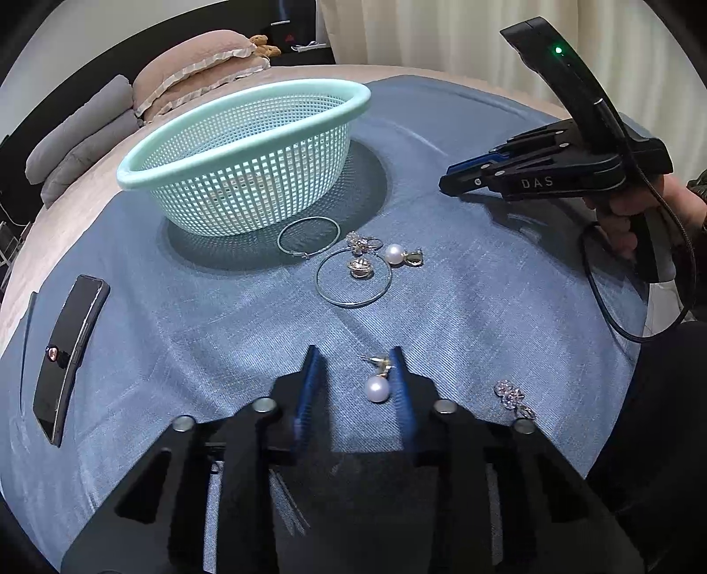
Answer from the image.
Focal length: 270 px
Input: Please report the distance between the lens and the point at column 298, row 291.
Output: 14.7 cm.
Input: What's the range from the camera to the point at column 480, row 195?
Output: 18.5 cm.
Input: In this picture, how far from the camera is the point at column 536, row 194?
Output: 12.3 cm.
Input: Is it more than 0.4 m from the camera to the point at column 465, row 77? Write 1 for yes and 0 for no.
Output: 1
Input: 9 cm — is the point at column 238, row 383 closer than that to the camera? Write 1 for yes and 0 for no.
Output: 0
